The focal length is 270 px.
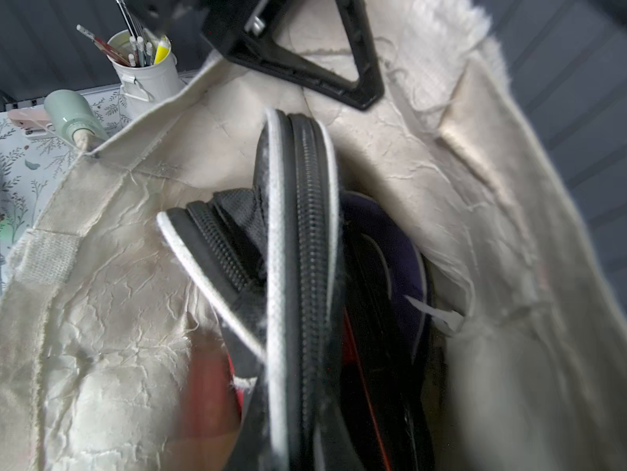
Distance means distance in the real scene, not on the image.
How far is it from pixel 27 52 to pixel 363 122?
634mm

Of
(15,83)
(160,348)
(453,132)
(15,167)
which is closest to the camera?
(453,132)

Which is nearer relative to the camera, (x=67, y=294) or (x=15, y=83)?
(x=67, y=294)

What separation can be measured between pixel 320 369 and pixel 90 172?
0.501ft

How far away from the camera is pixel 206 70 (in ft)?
0.41

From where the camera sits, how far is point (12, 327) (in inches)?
4.76

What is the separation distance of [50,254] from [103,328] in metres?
0.05

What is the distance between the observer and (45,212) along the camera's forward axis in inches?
5.03

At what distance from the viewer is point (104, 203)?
142 millimetres

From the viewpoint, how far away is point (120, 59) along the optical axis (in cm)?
37.7

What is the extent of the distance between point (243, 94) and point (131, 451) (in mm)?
193

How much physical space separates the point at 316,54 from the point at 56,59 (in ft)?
1.98

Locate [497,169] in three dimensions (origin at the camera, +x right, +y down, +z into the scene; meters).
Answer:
(0.055, -0.019, 0.084)

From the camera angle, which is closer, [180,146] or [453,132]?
[453,132]

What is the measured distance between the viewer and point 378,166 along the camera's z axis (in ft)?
0.51

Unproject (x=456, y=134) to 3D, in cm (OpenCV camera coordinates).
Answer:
(4.8, -3.2, 9.3)

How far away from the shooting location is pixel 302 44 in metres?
0.12

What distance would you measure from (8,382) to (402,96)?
0.22m

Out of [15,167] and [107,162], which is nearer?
[107,162]

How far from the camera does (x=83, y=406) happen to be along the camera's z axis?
0.14 m

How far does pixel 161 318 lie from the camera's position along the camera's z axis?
188mm

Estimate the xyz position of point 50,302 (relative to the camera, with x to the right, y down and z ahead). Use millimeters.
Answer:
(-141, 33, 134)

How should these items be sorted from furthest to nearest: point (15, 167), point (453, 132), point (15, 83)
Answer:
point (15, 83) > point (15, 167) > point (453, 132)
